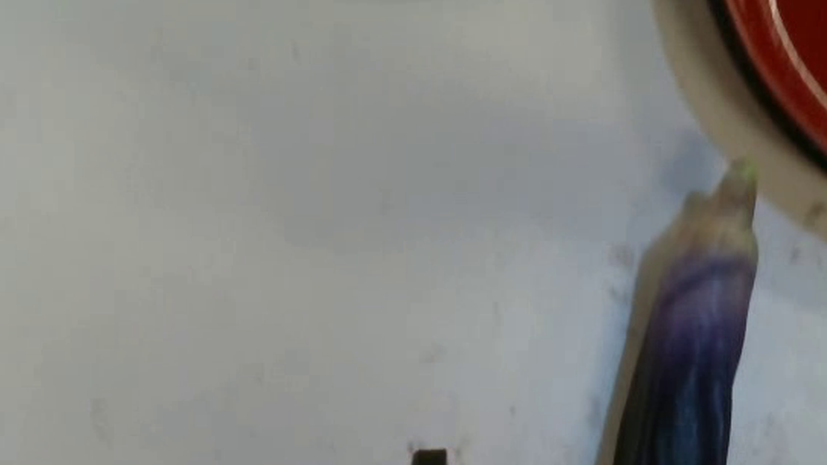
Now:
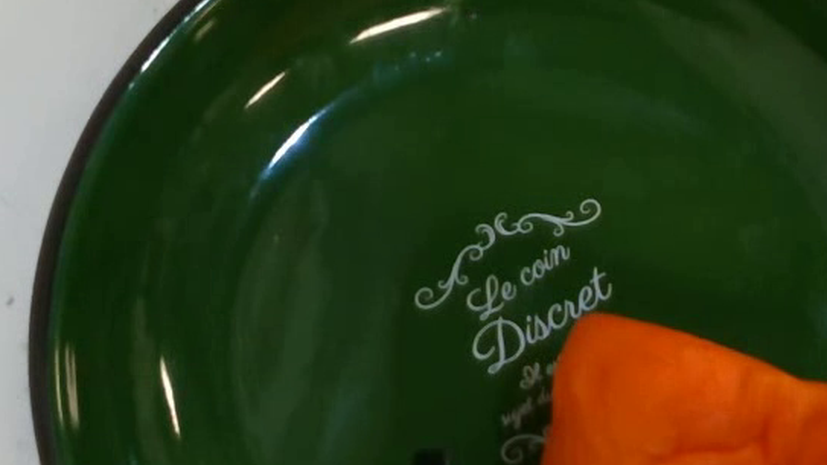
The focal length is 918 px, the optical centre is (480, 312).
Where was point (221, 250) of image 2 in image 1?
out of view
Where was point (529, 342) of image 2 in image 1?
out of view
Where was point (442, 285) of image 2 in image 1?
out of view
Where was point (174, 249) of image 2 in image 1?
out of view
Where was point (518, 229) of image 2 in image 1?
out of view
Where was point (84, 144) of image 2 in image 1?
out of view
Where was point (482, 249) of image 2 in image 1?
out of view
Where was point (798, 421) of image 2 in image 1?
out of view
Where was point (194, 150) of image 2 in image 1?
out of view
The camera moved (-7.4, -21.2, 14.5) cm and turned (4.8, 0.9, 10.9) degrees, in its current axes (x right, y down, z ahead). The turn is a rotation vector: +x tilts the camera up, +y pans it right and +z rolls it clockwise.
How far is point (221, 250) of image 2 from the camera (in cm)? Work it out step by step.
In image 1: out of view, so can't triangulate
Depth by eye ≈ 23.1 cm
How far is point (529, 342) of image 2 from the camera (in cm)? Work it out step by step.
In image 1: out of view, so can't triangulate
Depth by eye ≈ 23.2 cm
